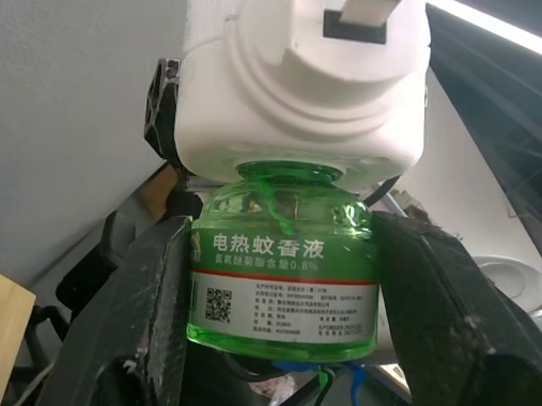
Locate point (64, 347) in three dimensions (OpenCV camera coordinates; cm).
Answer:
(-3.0, 2.1, 6.1)

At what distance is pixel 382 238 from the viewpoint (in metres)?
0.092

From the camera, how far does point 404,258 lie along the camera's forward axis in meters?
0.083

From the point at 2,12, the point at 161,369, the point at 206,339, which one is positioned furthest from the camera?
the point at 2,12

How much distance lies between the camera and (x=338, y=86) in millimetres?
71

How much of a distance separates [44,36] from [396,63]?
0.668m

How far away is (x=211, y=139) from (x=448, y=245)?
5.1cm

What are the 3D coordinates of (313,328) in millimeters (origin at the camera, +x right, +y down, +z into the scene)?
(8, 25, 84)

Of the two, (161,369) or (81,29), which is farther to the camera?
(81,29)

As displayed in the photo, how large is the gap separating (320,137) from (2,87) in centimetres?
68.9

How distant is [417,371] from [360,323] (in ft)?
0.050

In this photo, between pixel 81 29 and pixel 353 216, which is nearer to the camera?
pixel 353 216

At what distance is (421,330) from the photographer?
74 millimetres

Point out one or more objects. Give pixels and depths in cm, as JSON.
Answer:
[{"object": "green liquid bottle", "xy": [282, 258], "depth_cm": 8.4}]

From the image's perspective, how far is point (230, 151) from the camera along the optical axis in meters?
0.093

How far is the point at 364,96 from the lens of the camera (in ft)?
0.258

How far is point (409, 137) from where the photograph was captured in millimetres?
93

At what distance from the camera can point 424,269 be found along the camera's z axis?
75mm
